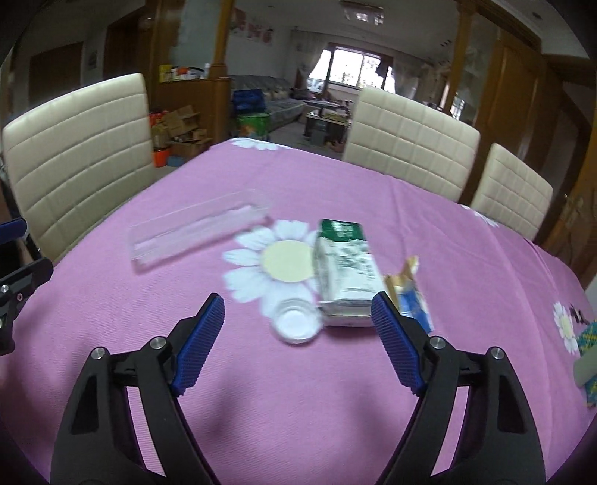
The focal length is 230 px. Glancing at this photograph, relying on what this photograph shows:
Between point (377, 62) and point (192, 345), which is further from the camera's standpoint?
point (377, 62)

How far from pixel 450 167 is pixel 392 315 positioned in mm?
667

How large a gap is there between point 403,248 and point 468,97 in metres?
2.003

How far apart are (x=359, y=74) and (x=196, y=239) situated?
5868 millimetres

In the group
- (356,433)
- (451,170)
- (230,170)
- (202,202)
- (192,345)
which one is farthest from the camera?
(451,170)

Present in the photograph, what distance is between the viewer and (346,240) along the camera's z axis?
0.221 m

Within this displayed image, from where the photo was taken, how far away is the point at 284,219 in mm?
292

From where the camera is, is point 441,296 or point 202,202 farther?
point 202,202

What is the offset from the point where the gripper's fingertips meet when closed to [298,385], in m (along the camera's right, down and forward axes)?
(-0.001, 0.070, 0.014)

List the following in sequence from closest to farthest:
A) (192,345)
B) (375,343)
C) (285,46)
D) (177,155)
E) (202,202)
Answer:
(192,345)
(375,343)
(202,202)
(177,155)
(285,46)

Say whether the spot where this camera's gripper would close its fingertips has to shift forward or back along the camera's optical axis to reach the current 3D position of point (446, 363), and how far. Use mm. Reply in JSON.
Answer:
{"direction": "back", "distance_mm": 71}

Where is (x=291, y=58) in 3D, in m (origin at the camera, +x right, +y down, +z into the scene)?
(-0.145, -4.370, 4.284)

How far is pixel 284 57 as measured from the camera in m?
4.139

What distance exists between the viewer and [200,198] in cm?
30.3

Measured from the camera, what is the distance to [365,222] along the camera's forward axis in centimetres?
31.9

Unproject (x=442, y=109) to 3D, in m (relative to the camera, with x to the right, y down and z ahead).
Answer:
(1.157, -1.047, 1.355)

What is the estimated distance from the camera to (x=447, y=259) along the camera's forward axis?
286 mm

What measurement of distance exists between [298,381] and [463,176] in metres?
0.704

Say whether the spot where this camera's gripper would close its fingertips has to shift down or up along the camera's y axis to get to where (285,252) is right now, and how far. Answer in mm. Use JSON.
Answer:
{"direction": "up", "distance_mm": 23}

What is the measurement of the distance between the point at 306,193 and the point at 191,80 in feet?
7.321

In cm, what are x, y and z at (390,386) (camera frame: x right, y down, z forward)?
(7.4, 11.8, 14.7)

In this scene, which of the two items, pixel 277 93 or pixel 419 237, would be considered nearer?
pixel 419 237

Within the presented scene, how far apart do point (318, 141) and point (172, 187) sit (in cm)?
298.1

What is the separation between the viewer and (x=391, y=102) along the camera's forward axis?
20.77 inches

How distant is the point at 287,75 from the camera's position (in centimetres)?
456.6

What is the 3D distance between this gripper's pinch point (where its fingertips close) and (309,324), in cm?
6.1

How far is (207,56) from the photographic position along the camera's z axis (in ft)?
6.317
